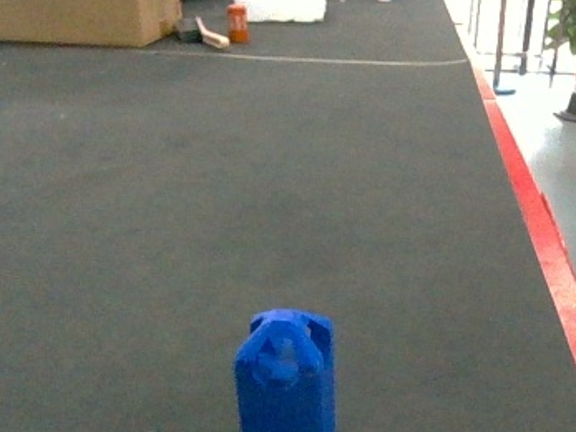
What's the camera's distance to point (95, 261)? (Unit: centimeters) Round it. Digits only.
63
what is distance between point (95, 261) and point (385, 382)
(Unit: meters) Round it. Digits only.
0.31
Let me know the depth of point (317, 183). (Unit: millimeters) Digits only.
807
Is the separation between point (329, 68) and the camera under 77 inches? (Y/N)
Y.
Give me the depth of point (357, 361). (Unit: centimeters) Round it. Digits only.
47
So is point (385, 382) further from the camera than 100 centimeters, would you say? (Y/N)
N.
